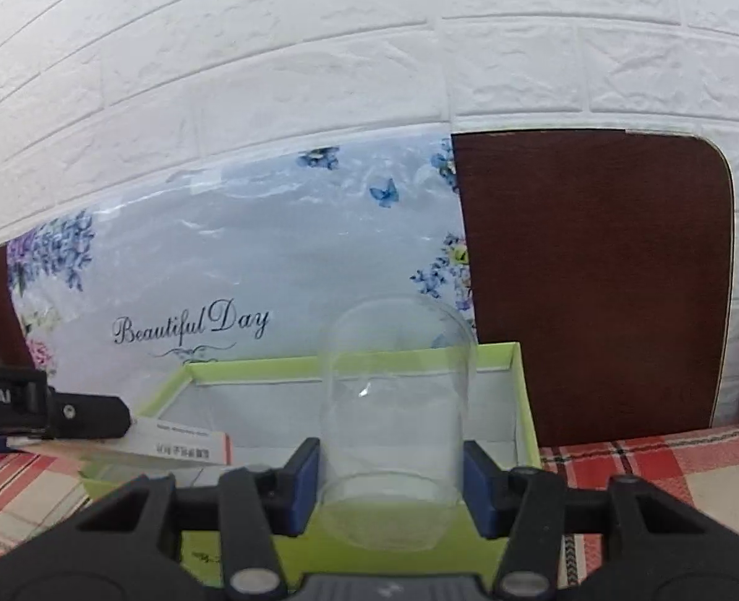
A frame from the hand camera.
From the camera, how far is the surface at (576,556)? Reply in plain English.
Roughly 224 millimetres from the viewpoint.

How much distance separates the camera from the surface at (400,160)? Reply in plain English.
Close to 304 millimetres.

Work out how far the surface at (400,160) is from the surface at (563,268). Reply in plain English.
Around 136 millimetres.

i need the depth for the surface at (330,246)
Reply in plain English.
The camera is 330 millimetres from the surface at (330,246).

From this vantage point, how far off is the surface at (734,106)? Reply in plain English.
256 millimetres, roughly.

